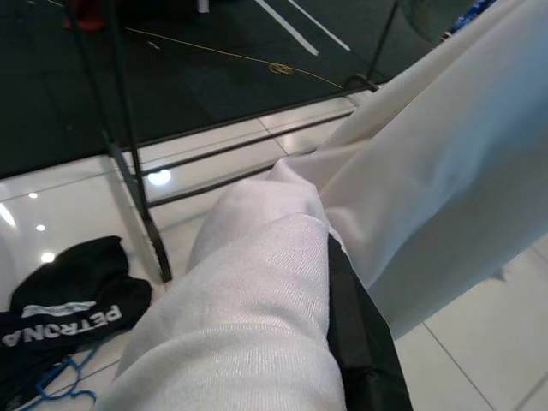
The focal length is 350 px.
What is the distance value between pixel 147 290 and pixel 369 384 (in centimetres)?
82.2

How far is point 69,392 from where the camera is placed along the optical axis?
0.666 meters

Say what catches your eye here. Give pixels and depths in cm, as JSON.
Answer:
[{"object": "black garment", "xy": [64, 300], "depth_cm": 72.7}]

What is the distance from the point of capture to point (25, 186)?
3.007 ft

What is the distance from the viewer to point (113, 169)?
100.1 centimetres

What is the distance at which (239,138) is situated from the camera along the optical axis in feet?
3.803

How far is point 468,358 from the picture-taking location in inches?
35.31

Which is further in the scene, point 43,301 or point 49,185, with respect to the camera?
point 49,185

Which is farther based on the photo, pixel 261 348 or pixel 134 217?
pixel 134 217

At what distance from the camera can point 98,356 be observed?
0.715 meters

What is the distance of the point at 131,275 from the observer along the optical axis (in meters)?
0.836

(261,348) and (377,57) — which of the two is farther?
(377,57)

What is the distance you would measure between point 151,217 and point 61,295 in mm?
244

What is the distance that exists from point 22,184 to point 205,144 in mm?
508

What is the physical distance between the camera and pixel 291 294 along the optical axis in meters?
0.068

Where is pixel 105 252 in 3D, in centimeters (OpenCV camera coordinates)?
(-40.7, 11.3, 81.5)

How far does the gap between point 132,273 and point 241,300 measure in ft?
2.815

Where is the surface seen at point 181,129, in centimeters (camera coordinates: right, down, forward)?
(-30.8, -24.2, 110.7)
